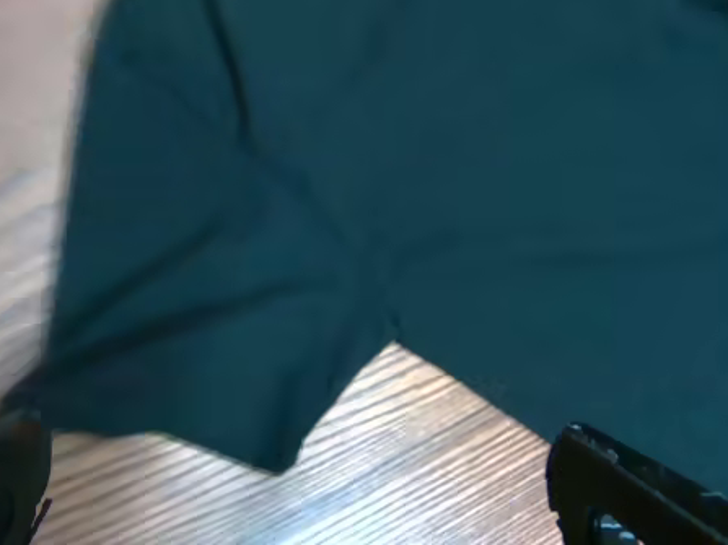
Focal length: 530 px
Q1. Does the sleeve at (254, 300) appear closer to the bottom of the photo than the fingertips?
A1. no

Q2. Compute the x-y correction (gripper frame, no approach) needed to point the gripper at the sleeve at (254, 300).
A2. left 2.3 cm / down 6.3 cm

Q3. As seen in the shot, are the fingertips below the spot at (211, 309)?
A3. yes

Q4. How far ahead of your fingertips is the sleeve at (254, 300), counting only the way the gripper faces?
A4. around 15.3 cm

